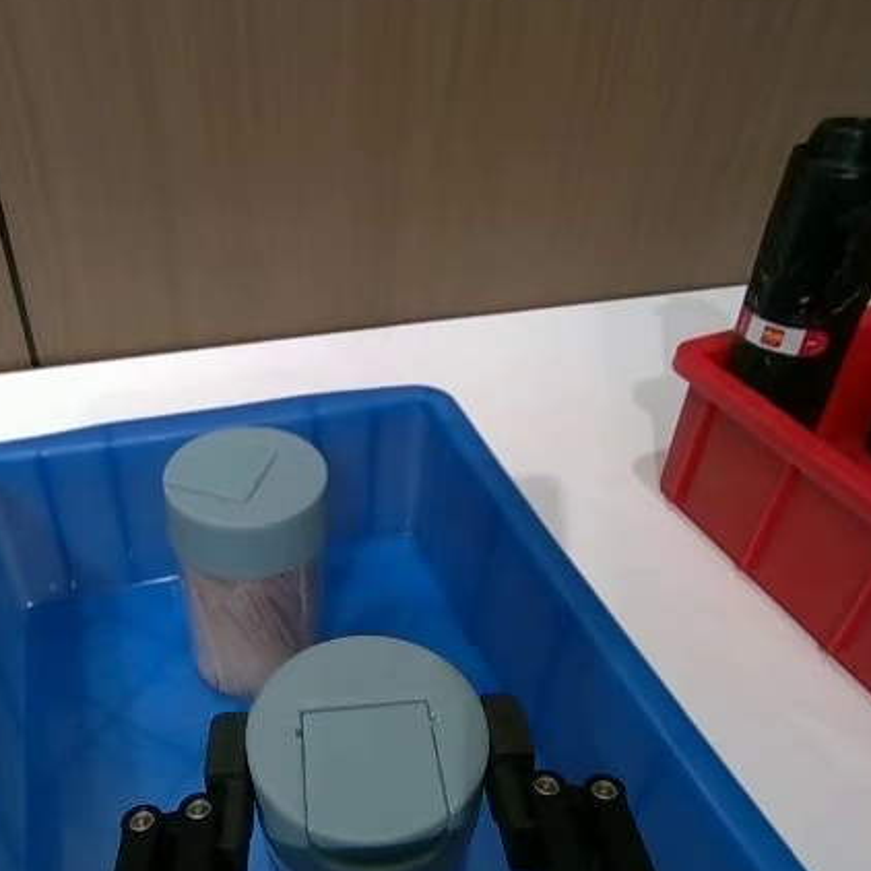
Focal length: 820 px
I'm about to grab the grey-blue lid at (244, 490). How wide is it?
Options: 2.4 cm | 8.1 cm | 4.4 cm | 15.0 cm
4.4 cm
